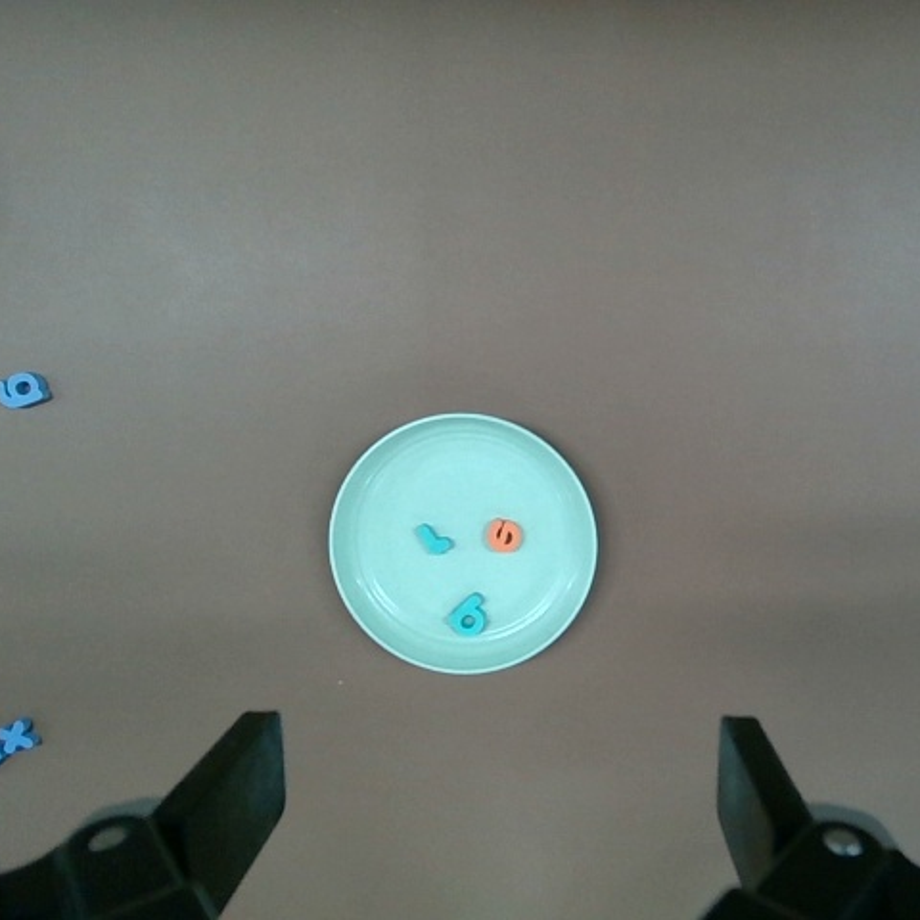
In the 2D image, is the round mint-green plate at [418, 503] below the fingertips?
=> No.
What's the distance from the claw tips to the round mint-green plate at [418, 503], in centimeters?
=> 41.2 centimeters.
